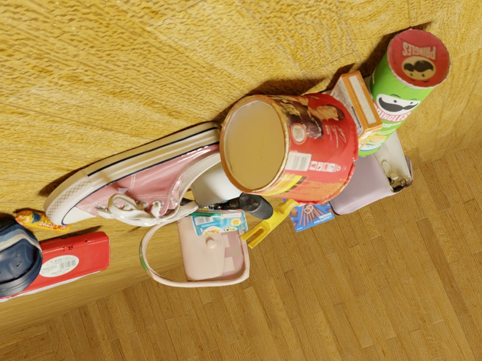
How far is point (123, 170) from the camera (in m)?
0.60
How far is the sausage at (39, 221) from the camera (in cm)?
75.2
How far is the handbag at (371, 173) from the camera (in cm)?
106.9
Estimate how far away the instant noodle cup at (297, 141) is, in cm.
61.9
